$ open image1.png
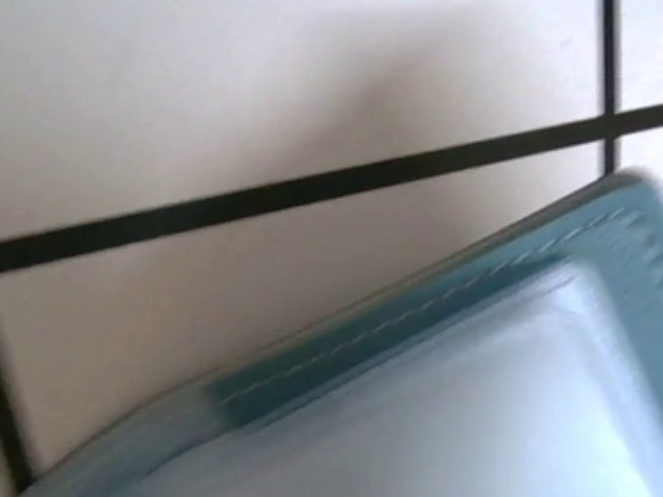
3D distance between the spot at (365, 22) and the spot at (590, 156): 4.7 cm.
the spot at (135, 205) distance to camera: 9.6 cm.
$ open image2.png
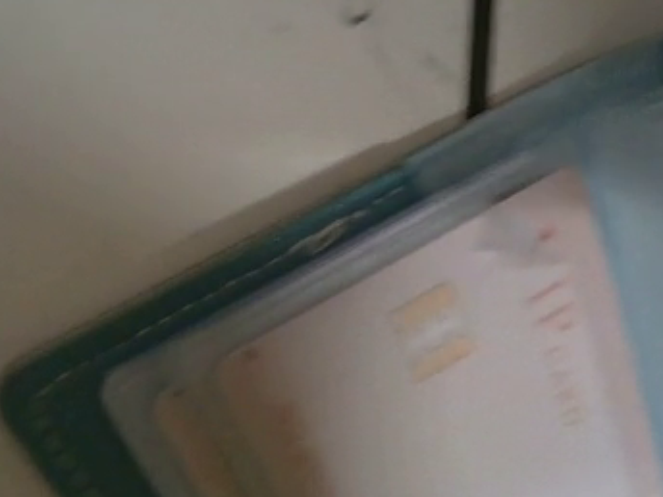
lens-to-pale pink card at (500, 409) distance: 10.7 cm.
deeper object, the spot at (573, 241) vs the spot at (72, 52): The spot at (573, 241).
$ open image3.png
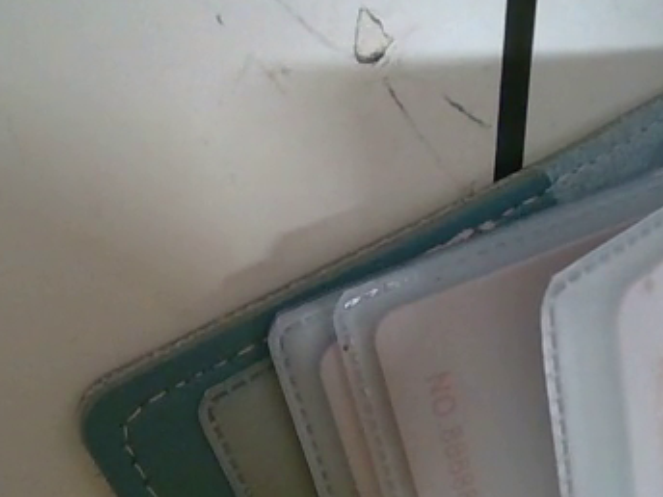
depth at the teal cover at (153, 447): 7.9 cm.
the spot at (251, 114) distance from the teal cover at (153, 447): 3.6 cm.
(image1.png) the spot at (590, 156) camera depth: 12.6 cm.
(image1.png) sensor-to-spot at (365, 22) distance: 10.4 cm.
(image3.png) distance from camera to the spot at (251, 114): 7.7 cm.
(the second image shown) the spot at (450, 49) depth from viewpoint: 10.3 cm.
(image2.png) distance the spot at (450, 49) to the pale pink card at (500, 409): 5.0 cm.
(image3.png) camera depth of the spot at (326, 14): 7.8 cm.
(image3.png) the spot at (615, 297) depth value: 7.4 cm.
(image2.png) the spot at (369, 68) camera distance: 9.9 cm.
